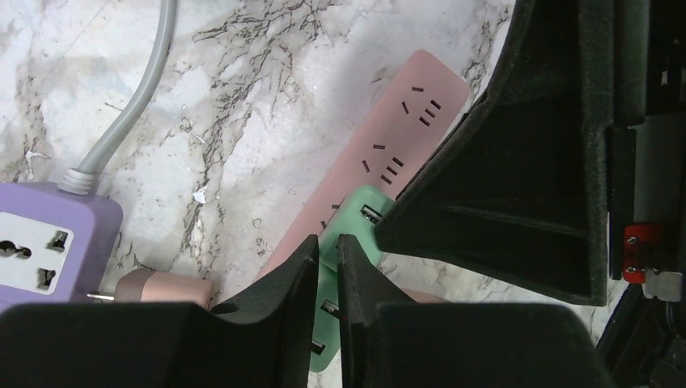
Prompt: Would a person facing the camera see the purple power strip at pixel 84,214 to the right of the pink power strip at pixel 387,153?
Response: yes

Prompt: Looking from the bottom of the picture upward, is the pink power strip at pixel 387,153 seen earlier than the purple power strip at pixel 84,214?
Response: no

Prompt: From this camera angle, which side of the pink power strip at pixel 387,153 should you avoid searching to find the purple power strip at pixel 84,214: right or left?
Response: right

